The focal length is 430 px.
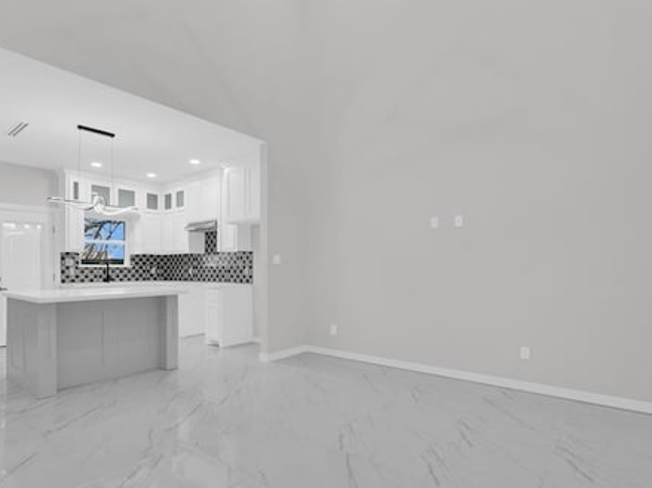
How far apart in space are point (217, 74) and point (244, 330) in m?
3.30

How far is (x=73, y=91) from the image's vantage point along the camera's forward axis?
10.8 ft

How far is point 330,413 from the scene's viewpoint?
3191 millimetres

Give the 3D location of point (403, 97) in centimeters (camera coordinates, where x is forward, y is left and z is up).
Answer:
(480, -79, 157)

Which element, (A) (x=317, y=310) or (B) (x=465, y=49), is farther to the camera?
(A) (x=317, y=310)

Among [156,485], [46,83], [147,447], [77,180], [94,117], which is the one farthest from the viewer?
[77,180]

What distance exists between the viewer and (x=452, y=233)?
4.47 m

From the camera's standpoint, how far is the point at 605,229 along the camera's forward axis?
12.5ft

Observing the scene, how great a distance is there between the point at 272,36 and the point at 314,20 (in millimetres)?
743

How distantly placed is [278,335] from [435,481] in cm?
294

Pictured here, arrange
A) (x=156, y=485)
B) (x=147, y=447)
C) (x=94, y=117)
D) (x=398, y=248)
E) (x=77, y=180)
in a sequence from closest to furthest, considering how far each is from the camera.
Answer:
(x=156, y=485) → (x=147, y=447) → (x=94, y=117) → (x=398, y=248) → (x=77, y=180)

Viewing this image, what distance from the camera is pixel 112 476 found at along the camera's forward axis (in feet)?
6.63

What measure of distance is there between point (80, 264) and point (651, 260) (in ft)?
22.0

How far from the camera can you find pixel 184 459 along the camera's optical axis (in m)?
2.28

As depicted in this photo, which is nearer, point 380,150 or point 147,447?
point 147,447

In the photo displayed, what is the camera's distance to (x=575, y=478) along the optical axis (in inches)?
94.0

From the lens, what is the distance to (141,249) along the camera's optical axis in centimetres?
666

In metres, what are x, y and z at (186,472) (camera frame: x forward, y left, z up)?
(2.13, 0.74, -1.21)

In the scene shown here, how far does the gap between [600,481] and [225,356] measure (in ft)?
12.0

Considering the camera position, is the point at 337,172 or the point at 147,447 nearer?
the point at 147,447

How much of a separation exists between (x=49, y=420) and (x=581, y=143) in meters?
4.68

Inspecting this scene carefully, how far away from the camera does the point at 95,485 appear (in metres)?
1.92

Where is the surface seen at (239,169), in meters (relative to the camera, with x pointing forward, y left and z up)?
(5.68, 1.19, 1.00)
